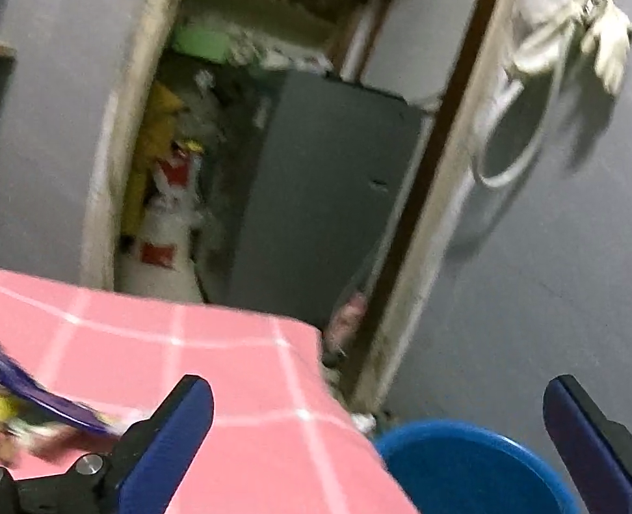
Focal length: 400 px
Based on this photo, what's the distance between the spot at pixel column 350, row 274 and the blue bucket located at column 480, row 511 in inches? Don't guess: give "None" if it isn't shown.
37 inches

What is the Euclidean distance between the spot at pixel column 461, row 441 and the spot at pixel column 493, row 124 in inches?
22 inches

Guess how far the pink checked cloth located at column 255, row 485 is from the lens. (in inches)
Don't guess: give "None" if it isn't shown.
9 inches

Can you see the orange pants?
No

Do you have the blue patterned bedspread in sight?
No

